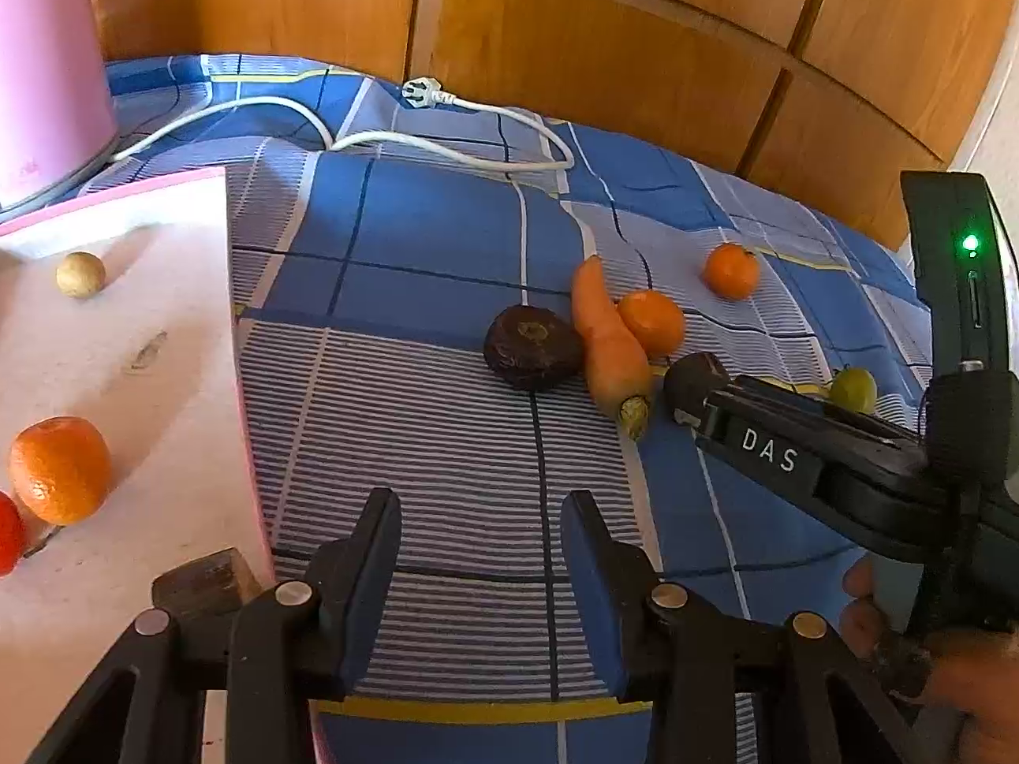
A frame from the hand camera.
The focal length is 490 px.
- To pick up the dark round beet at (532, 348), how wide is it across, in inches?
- approximately 1.6 in
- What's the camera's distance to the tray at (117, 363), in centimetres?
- approximately 17.0 cm
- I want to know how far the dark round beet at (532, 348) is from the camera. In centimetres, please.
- approximately 20.2 cm
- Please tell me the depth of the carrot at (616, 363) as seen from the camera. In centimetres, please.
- approximately 20.1 cm
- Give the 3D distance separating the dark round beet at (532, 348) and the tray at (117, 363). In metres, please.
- approximately 0.184 m
